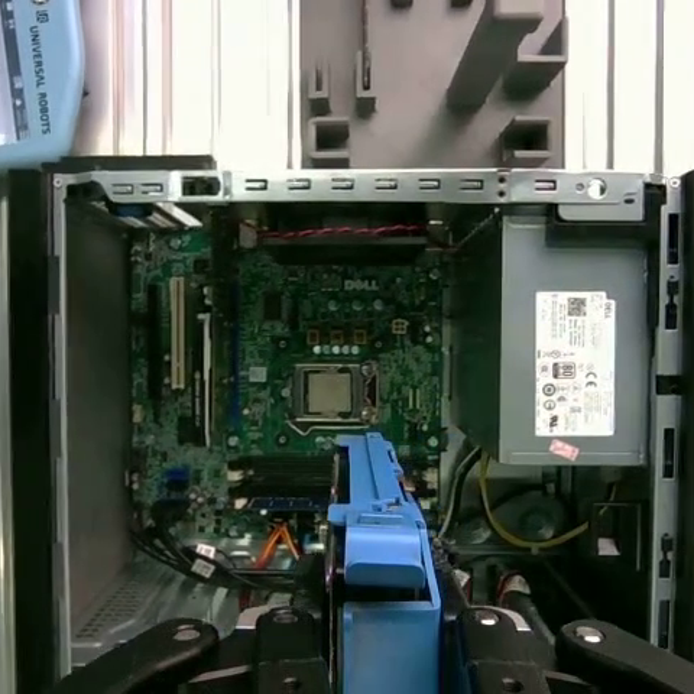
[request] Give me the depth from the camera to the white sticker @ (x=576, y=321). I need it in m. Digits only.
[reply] 0.30
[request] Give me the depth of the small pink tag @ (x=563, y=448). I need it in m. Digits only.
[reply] 0.31
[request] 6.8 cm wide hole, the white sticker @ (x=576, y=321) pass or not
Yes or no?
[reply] yes
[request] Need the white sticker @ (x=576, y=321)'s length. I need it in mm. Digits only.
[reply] 77
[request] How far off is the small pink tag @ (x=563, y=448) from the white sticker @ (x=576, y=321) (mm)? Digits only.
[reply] 69
